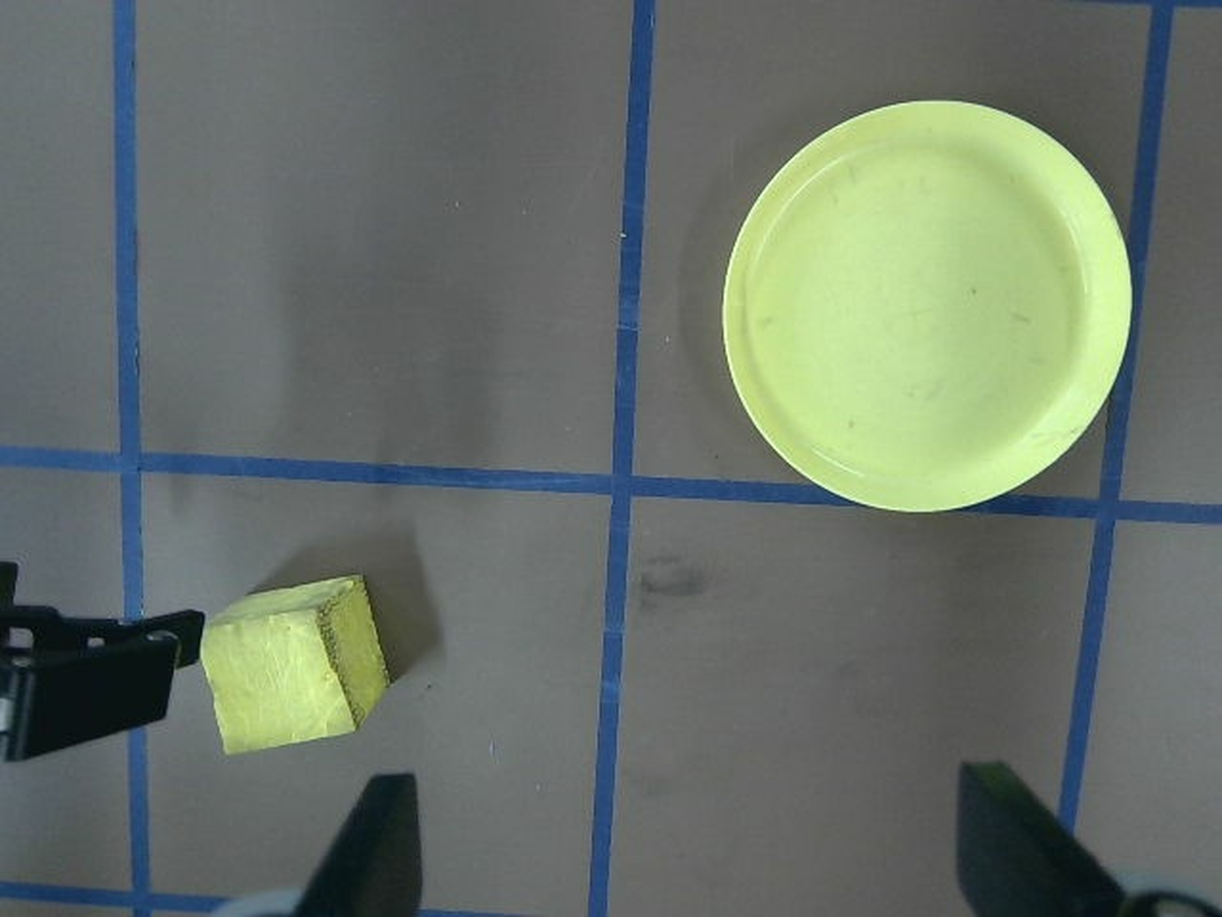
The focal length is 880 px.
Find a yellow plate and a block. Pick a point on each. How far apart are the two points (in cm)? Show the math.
Yellow plate: pixel (927, 316), depth ≈ 41.8 cm
Block: pixel (294, 667), depth ≈ 38.8 cm
Gap in the image plane ≈ 32.9 cm
Depth gap = 41.8 − 38.8 = 3.0 cm
Straight-line distance = √(gap in the image plane² + depth gap²) = √(32.9² + 3.0²) = 33.0 cm
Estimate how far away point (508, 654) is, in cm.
44.8
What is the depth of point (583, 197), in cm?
41.6
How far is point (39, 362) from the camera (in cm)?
43.2
